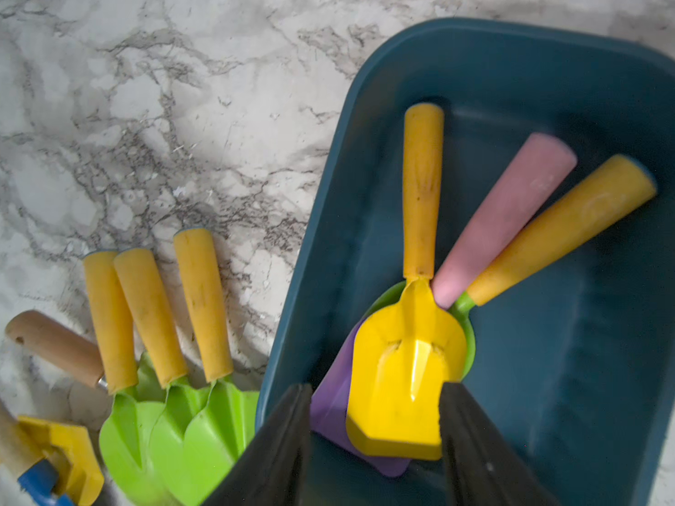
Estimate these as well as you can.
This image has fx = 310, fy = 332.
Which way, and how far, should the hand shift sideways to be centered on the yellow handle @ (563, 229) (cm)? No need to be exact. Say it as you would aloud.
Ten centimetres to the right.
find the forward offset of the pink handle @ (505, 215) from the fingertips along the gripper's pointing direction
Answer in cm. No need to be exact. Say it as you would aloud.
Eight centimetres.
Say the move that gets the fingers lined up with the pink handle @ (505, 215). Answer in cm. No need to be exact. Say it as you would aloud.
Seven centimetres to the right, then two centimetres up.
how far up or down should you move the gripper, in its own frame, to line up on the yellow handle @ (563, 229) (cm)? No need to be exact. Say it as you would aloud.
Two centimetres up.
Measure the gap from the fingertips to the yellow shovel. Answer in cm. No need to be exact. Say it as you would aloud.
Eight centimetres.
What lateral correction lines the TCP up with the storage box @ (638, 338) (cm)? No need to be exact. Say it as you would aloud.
Twelve centimetres to the right.
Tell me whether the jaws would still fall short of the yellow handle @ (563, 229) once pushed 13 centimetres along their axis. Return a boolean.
False
